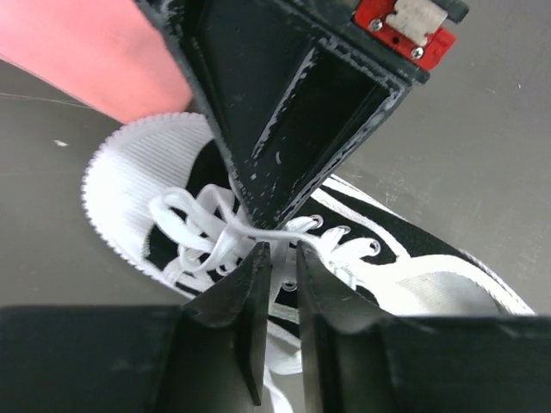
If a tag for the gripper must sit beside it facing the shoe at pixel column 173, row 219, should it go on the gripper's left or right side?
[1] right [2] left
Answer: 2
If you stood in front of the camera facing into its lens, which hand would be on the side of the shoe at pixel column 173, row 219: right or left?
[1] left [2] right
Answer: 2
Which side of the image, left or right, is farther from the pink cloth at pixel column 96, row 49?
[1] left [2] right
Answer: 2
